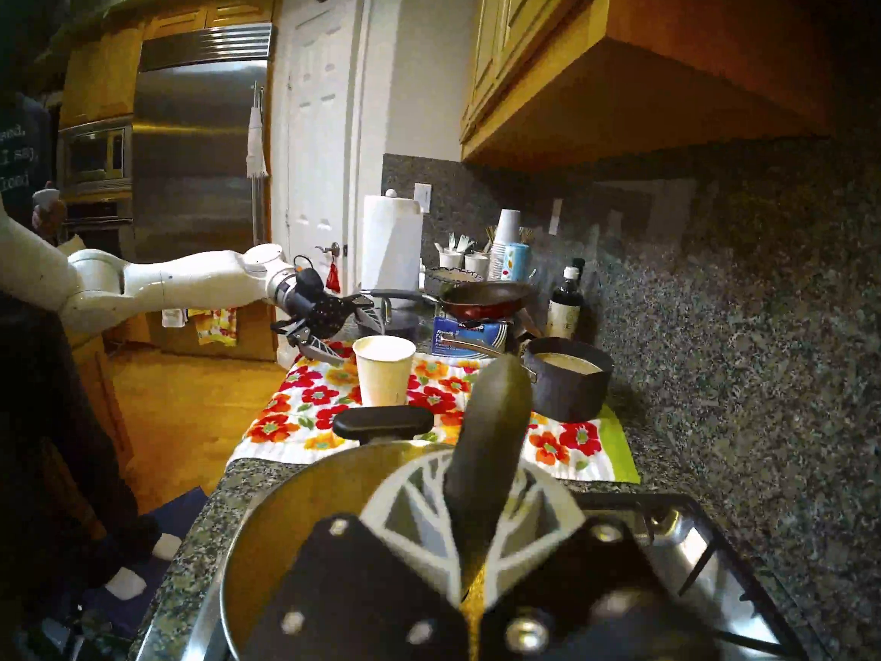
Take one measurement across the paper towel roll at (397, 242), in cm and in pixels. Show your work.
True span ≈ 15.2 cm
Endpoints: (362, 241), (421, 244)
Apparent span = sqrt((421 - 362)^2 + (244 - 241)^2) = 59 px
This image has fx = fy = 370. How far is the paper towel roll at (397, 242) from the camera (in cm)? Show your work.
Depth = focal length * true span / apparent span = 370 * 15.2 / 59 = 95.3 cm
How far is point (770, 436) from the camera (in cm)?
37.7
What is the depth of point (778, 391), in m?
0.373
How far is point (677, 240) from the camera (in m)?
0.571
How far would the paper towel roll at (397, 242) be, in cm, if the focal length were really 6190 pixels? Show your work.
Depth = focal length * true span / apparent span = 6190 * 15.2 / 59 = 1594.7 cm
